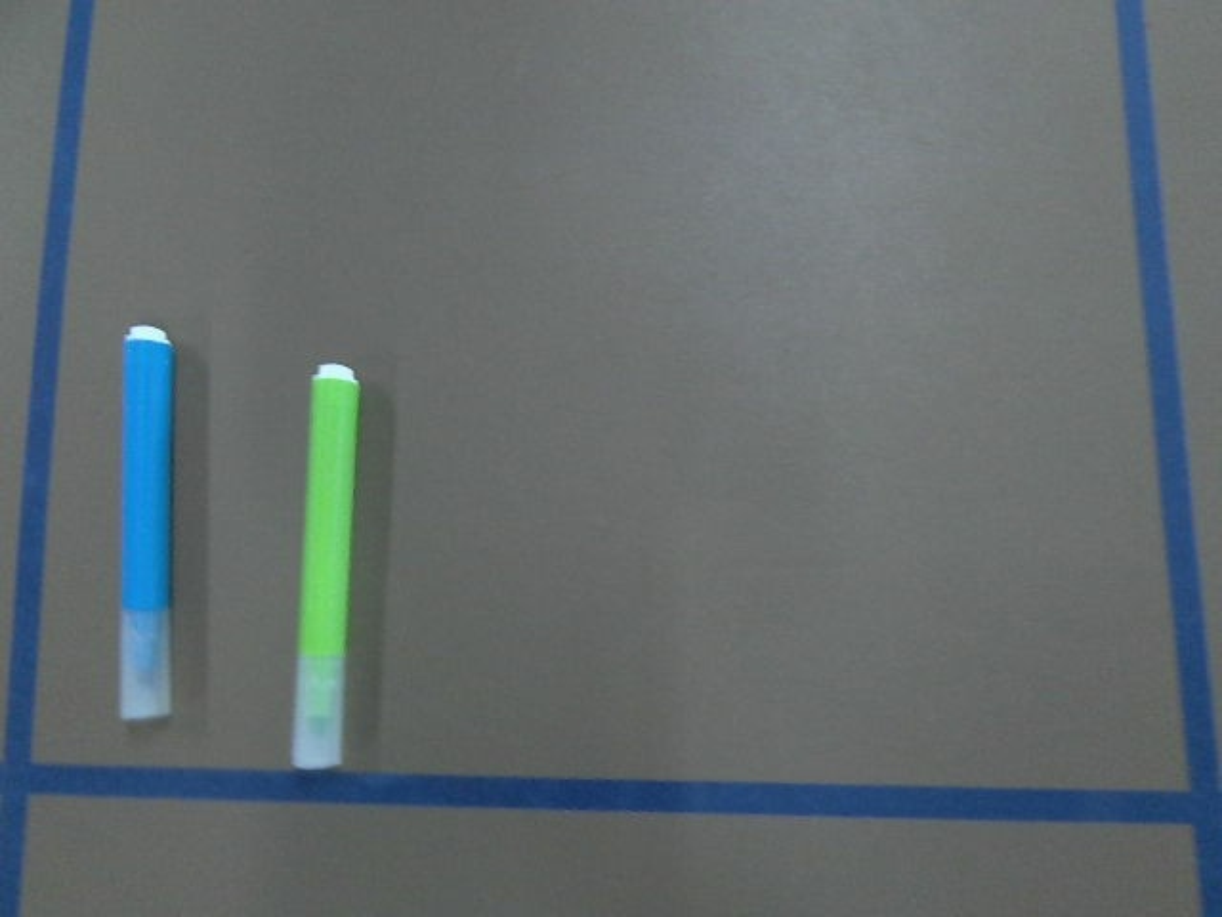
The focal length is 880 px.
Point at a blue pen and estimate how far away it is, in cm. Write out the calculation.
Pixel: (146, 348)
Endpoints: (144, 719), (149, 327)
Apparent size = sqrt((149 - 144)^2 + (719 - 327)^2) = 392 px
Physical size: about 13.7 cm
Distance from the camera = focal length * physical size / apparent size = 880 * 13.7 / 392 = 30.8 cm
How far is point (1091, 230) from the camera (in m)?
0.312
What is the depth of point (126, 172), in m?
0.337
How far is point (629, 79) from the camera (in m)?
0.331
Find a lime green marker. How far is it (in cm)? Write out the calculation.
Pixel: (333, 390)
Endpoints: (316, 769), (336, 364)
Apparent size = sqrt((336 - 316)^2 + (769 - 364)^2) = 405 px
Physical size: about 13.6 cm
Distance from the camera = focal length * physical size / apparent size = 880 * 13.6 / 405 = 29.6 cm
